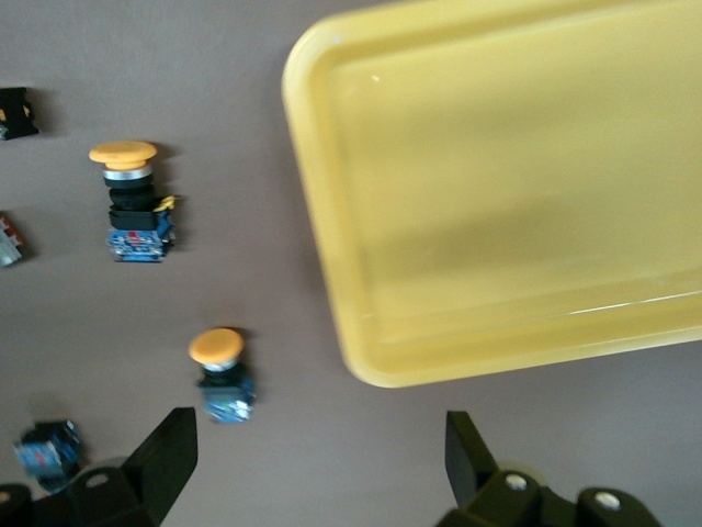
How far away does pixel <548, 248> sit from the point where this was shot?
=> About 32.5 cm
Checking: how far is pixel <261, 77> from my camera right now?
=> About 27.1 cm
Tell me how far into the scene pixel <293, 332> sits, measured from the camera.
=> About 35.5 cm
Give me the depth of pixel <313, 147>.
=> About 26.3 cm
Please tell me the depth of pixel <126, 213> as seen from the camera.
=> About 27.9 cm
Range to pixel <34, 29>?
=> About 25.8 cm
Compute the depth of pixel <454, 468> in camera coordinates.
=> About 13.4 cm
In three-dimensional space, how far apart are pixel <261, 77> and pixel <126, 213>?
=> About 12.6 cm
